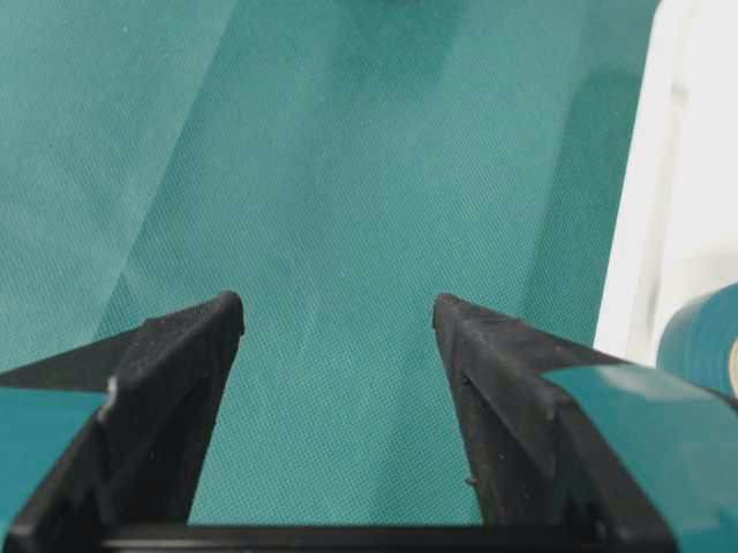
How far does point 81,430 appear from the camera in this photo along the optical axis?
0.085 meters

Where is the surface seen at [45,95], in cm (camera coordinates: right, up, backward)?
(-11.3, 6.8, -26.5)

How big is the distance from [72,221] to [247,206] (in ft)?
0.196

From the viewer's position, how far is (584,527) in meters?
0.086

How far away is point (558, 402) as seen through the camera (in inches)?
3.60

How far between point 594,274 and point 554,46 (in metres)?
0.101

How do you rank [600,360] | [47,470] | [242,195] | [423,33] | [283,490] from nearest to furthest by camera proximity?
[47,470], [600,360], [283,490], [242,195], [423,33]

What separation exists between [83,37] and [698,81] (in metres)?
0.253

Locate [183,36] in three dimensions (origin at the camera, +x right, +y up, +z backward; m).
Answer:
(-0.068, 0.095, -0.283)

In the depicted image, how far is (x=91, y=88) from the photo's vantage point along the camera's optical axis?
0.884ft

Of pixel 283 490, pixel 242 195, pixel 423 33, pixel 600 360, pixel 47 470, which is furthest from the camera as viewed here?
pixel 423 33

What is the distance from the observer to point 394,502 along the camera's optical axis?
0.831ft

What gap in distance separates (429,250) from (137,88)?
0.122 m

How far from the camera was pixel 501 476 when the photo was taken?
120 mm

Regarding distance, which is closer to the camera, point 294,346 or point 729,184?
point 294,346

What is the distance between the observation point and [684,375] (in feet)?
0.881

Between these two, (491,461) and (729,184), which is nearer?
(491,461)

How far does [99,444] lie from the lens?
0.088 metres

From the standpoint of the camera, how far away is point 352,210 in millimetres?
278

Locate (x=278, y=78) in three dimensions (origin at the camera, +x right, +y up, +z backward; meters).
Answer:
(-0.033, 0.080, -0.286)

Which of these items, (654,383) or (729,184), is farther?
(729,184)

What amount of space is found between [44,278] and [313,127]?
0.110m
